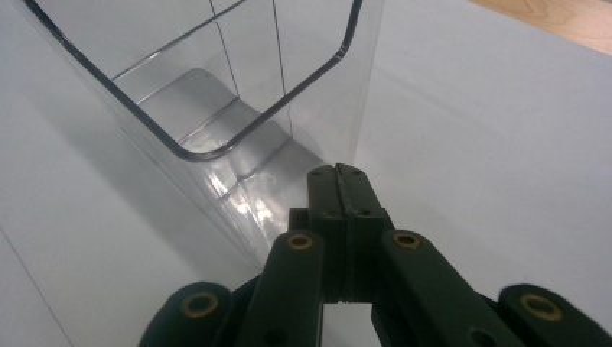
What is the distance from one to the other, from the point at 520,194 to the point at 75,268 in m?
0.20

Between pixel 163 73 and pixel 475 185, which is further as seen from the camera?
pixel 163 73

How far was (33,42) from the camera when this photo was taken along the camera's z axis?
216 mm

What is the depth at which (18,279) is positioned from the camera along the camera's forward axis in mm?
133

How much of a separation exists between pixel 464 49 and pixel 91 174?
226mm

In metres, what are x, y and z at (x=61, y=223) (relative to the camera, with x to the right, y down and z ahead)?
(-0.114, 0.024, 0.146)

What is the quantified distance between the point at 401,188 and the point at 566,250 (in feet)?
0.23

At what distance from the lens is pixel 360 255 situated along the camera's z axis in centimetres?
7.7

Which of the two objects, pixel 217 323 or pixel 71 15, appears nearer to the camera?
pixel 217 323

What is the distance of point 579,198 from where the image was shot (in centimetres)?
14.2

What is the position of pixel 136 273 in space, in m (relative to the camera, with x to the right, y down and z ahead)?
(-0.072, 0.043, 0.133)

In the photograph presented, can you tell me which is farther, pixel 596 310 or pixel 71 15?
pixel 71 15

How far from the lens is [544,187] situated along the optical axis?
0.15 metres

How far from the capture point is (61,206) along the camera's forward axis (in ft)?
0.49

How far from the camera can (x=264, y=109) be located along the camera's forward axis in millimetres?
180

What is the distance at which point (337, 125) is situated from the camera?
16.9cm

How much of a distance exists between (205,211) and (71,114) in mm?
109
